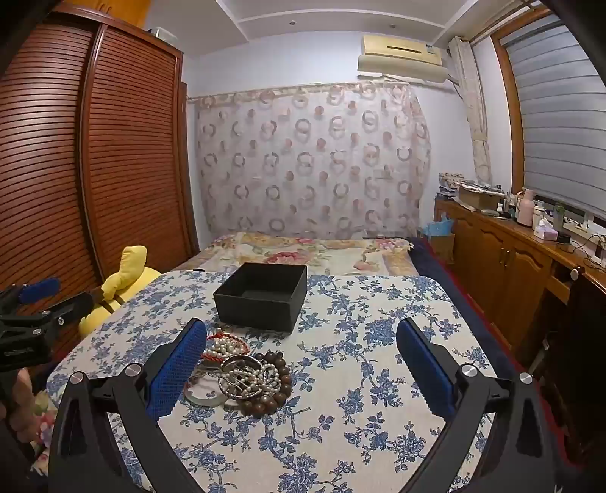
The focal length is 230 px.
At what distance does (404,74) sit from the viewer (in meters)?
1.581

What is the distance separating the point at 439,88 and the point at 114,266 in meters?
2.965

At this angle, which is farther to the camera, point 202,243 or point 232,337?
point 202,243

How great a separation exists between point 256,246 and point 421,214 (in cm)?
166.3

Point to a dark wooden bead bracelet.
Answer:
(286, 380)

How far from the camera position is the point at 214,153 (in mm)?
2103

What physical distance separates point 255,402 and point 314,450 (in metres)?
0.085

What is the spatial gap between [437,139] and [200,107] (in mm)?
2449

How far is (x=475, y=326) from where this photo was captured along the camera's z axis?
658mm

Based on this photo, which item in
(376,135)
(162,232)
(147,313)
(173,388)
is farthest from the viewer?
(376,135)

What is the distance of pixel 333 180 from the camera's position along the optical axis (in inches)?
83.04

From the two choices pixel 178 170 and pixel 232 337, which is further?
pixel 178 170

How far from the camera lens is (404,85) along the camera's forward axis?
1.654 metres

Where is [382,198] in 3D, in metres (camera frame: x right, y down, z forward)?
(0.776, -0.553, 2.098)

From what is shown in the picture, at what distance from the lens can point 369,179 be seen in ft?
6.755

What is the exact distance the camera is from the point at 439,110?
1700 millimetres

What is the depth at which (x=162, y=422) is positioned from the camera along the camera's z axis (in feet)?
0.596

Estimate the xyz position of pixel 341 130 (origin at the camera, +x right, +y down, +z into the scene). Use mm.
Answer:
(373, -1167, 1928)
